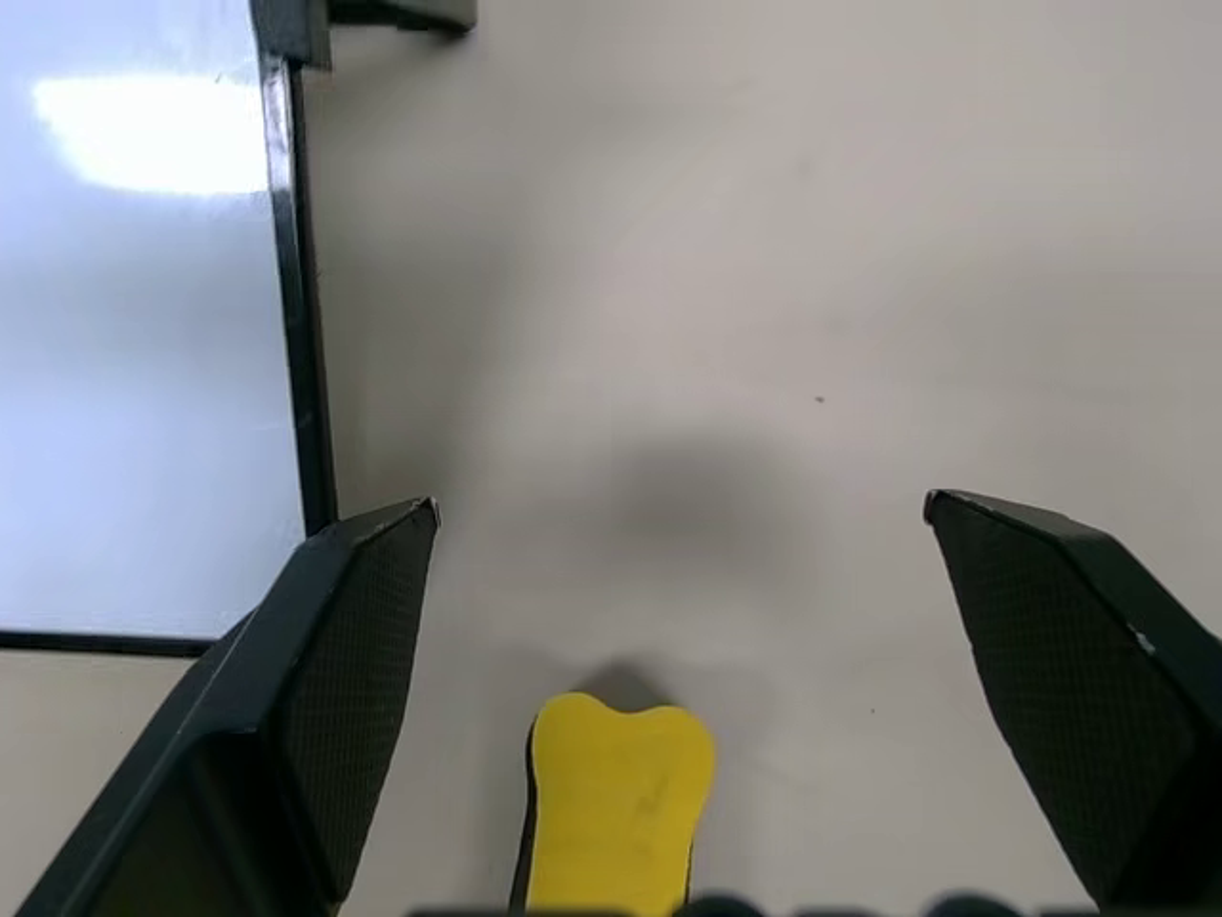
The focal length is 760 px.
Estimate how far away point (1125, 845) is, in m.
0.066
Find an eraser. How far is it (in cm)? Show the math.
Location: (619, 801)
Edge pixels: (527, 801), (700, 820)
Apparent size = sqrt((700 - 527)**2 + (820 - 801)**2) = 174 px
Actual size ~ 3.3 cm
Depth = focal length * actual size / apparent size = 760 * 3.3 / 174 = 14.4 cm
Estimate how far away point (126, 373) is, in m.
0.133
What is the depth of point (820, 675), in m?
0.158
